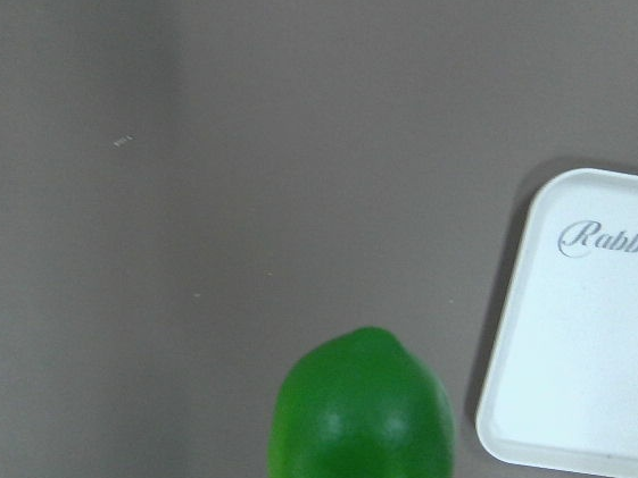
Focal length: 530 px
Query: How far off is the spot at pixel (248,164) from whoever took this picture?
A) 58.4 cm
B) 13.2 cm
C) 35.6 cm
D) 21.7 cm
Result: C
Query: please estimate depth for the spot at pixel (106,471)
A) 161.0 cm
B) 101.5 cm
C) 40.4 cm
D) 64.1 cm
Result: C
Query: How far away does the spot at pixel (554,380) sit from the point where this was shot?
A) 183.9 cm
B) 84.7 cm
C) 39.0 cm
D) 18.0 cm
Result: C
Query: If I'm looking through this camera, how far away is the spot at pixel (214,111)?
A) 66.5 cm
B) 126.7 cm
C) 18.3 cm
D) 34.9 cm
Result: D
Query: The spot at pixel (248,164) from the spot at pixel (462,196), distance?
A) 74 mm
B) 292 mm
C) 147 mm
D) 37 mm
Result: C
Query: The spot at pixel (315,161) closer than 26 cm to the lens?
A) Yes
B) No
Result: B
